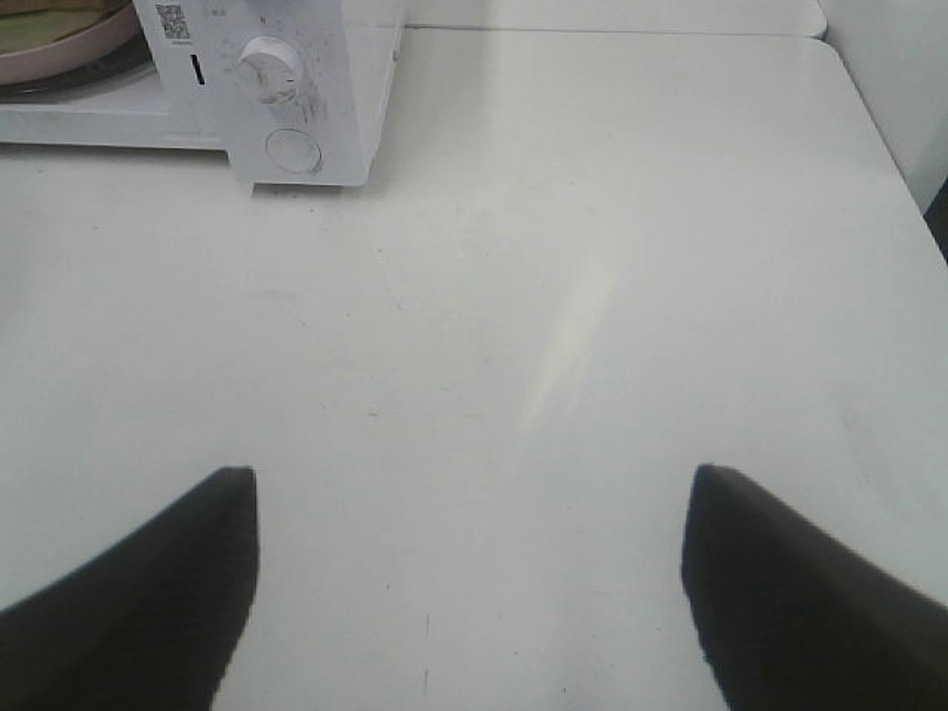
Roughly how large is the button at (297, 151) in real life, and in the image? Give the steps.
Real size ≈ 3.6 cm
Edge pixels: (267, 151), (320, 151)
Size in the image = 320 - 267 = 53 px
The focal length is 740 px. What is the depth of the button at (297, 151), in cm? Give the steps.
Depth = focal length · real size / size in the image = 740 · 3.6 / 53 = 50.3 cm
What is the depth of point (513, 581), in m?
0.353
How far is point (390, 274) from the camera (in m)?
0.484
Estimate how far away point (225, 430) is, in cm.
40.8
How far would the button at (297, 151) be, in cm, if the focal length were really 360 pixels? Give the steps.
Depth = focal length · real size / size in the image = 360 · 3.6 / 53 = 24.5 cm
